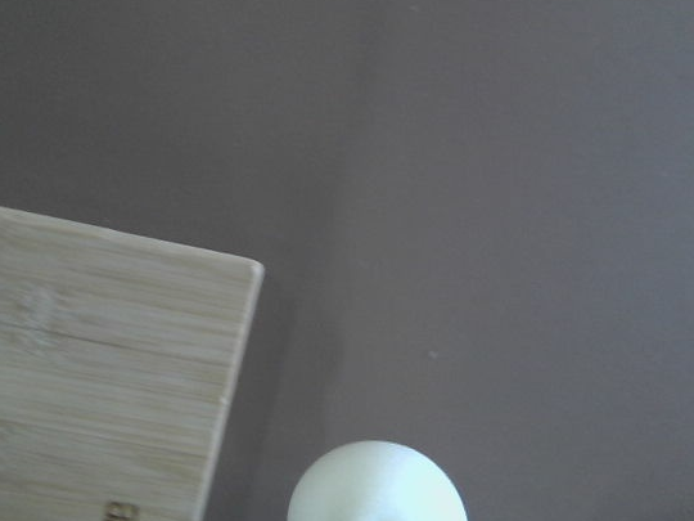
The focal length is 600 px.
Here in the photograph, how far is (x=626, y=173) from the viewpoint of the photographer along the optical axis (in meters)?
0.245

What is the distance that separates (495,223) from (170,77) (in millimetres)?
133

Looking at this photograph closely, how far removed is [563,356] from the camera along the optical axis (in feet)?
0.812

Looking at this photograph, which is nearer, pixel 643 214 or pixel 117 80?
pixel 117 80

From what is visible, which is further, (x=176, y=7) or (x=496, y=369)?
(x=496, y=369)

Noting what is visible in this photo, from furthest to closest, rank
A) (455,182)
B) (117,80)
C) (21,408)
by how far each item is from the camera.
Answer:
(455,182), (117,80), (21,408)

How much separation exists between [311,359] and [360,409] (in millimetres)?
28

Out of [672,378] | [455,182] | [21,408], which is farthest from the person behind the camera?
[672,378]

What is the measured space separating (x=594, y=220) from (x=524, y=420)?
8.6 cm

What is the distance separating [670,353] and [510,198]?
0.097 metres

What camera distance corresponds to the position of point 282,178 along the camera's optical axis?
22.1 cm

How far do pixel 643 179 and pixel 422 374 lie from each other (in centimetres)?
11.9

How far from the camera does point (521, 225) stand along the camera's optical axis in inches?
9.42

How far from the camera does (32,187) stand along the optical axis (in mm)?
208

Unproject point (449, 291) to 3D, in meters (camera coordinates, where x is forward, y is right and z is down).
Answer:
(0.237, 0.040, 0.012)

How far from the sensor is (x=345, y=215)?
8.92 inches

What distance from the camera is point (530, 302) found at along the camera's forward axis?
0.243m

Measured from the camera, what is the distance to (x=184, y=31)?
0.211 metres

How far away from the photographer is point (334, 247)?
22.7 centimetres

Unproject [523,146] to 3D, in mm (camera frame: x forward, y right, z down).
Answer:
(236, 68, -44)

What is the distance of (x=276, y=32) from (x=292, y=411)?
140 millimetres

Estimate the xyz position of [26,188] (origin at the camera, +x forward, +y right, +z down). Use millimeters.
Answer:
(207, -113, -25)
